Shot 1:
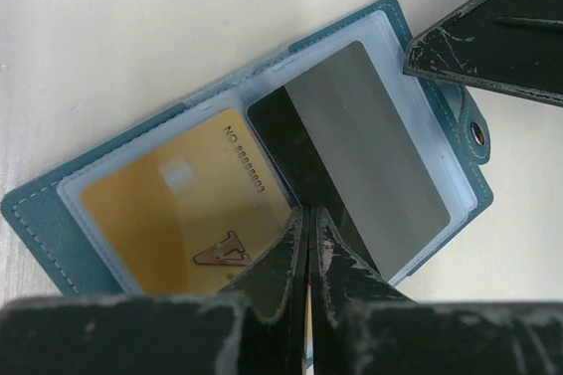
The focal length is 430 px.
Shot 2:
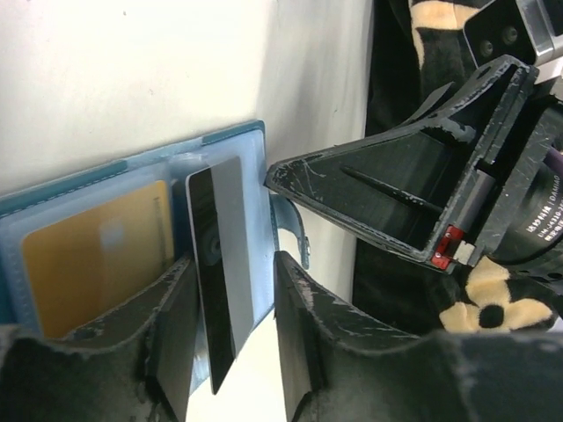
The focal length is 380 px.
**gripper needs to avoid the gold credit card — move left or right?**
right

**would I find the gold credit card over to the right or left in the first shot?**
left

